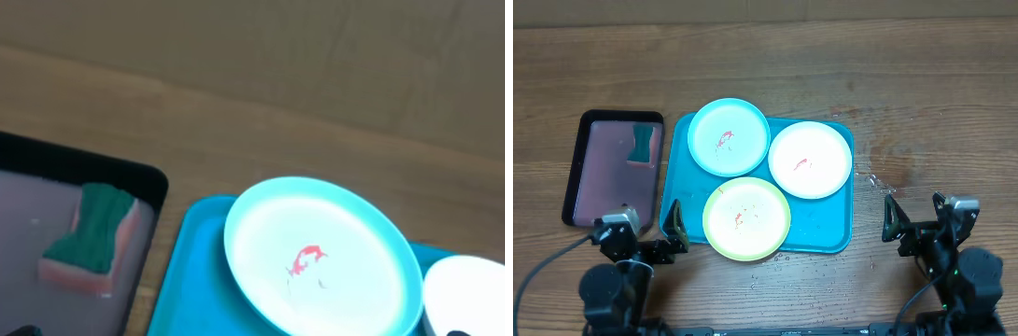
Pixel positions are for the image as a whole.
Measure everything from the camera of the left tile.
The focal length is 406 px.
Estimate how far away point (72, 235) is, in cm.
30.8
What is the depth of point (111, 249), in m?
0.307
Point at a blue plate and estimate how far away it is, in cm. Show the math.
Position in the image: (322, 265)
Endpoints: (228, 217), (419, 313)
Apparent span = sqrt((419 - 228)**2 + (313 - 217)**2) = 214 px
Real span ~ 18.7 cm
Distance from the camera = focal length * real span / apparent span = 406 * 18.7 / 214 = 35.5 cm
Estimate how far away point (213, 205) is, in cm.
40.5
